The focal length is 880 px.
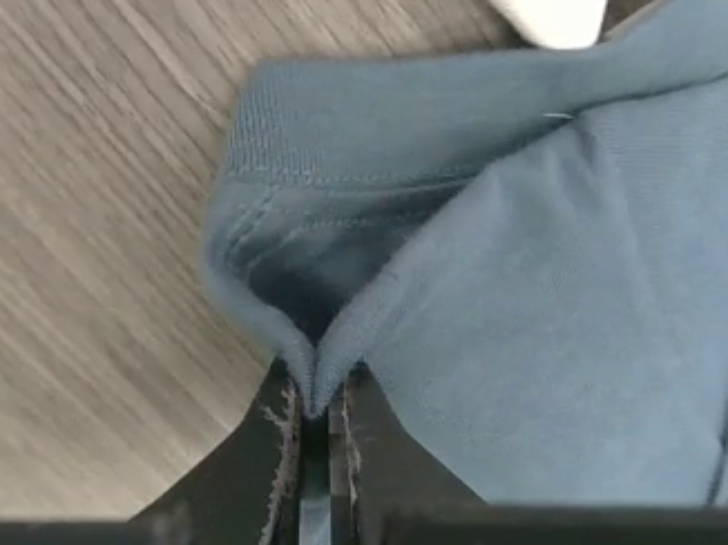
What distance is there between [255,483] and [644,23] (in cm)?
13.1

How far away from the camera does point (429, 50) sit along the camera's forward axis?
0.17m

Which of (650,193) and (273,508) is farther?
(650,193)

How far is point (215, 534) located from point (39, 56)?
3.92 inches

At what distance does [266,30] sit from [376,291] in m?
0.05

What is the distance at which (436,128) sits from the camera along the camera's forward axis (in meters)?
0.17

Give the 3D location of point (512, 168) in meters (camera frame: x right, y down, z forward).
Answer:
(0.029, -0.021, 0.174)

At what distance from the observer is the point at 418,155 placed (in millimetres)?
170

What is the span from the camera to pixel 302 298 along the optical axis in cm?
16.8

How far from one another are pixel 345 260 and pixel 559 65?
57 mm

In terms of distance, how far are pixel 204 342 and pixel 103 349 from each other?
0.02 meters

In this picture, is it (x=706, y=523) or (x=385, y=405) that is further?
(x=385, y=405)

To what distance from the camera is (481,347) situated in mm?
179

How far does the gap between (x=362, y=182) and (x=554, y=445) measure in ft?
0.23

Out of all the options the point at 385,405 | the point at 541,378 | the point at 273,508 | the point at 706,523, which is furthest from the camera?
the point at 541,378

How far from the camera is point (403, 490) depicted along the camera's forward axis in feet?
0.30

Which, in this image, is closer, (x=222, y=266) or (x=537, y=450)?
(x=222, y=266)

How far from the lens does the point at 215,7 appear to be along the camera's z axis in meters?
0.15

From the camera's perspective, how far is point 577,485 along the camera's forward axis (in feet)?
0.63

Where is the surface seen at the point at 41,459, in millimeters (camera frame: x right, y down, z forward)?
(-58, 34, 156)

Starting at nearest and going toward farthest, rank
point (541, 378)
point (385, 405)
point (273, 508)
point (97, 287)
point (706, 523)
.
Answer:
1. point (706, 523)
2. point (273, 508)
3. point (385, 405)
4. point (97, 287)
5. point (541, 378)

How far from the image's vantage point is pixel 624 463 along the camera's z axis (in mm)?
195

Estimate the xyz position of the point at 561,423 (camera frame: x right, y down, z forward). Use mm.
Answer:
(42, 32, 188)
